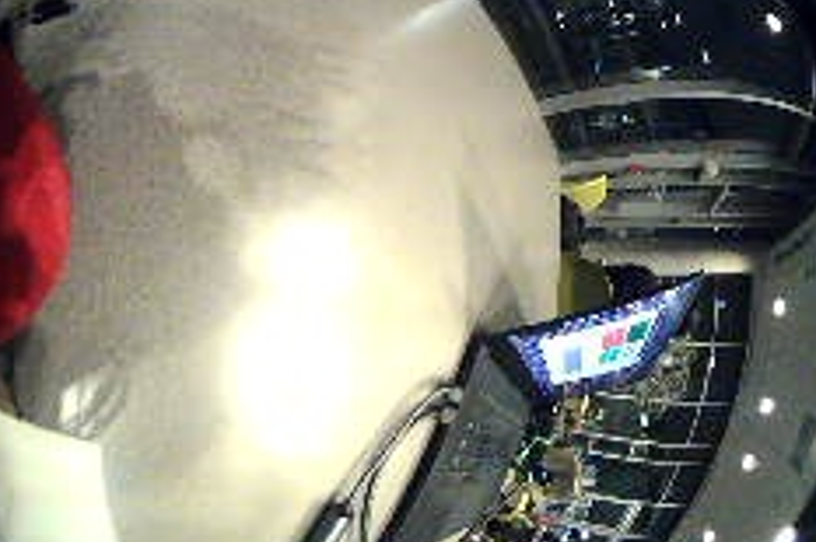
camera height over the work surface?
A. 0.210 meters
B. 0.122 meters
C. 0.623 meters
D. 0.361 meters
B.
